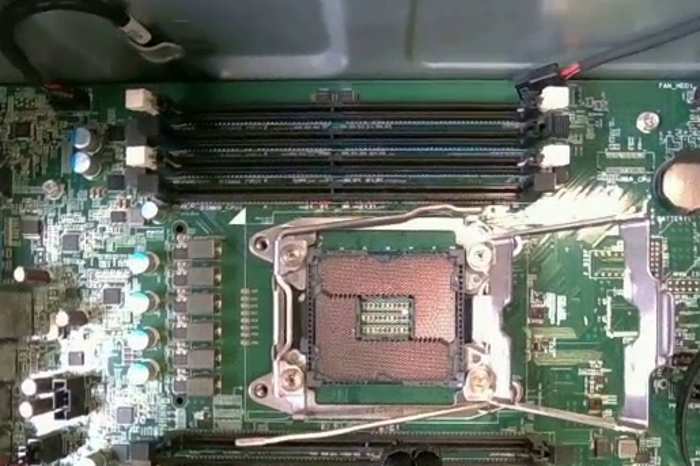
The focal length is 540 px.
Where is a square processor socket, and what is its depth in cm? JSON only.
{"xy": [383, 309], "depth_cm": 20.2}
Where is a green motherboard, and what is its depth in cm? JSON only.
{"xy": [79, 224], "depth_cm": 20.7}
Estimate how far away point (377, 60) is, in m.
0.192
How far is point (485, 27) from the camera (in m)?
0.168
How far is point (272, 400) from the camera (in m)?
0.203
